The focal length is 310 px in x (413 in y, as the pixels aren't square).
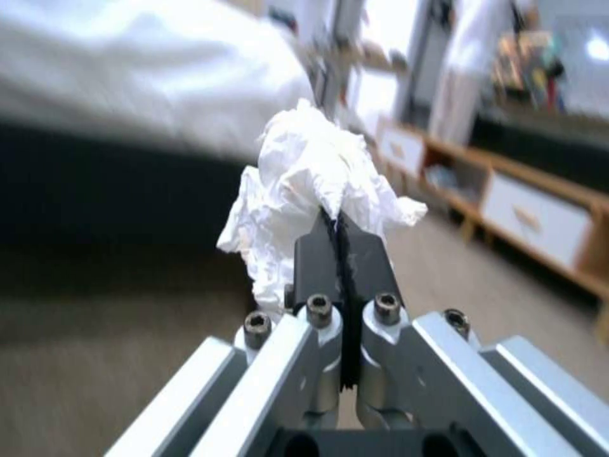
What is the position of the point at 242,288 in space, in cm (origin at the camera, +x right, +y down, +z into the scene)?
(-19.8, 14.2, 96.8)

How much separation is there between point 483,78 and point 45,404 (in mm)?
2859

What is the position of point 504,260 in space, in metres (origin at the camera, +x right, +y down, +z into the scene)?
(1.169, 0.144, 1.809)

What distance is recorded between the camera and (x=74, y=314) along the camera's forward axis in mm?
726

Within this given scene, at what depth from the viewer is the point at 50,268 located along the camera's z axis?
2.742 feet

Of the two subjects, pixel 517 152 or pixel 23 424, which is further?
pixel 517 152

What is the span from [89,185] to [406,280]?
110.9 centimetres

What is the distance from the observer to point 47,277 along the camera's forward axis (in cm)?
80.6

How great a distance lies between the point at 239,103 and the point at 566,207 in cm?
149.8

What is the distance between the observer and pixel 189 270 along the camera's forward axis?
3.212 feet

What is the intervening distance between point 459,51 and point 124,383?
108.97 inches

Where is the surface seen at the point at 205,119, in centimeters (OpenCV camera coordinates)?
(-18.8, -15.2, 57.6)

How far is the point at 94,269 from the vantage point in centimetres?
87.8

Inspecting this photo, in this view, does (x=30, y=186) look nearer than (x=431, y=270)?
Yes

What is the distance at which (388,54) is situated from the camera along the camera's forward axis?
291.5 cm

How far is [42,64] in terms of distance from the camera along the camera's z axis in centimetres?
46.8

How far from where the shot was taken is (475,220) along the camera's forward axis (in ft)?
5.700

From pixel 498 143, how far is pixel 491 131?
0.084 metres

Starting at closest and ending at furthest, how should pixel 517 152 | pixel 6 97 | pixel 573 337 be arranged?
pixel 6 97 → pixel 573 337 → pixel 517 152

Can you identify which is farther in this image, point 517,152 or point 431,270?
point 517,152

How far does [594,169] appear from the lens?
1542 millimetres

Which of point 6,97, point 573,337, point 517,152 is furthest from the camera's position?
point 517,152

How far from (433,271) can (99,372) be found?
130.0 cm
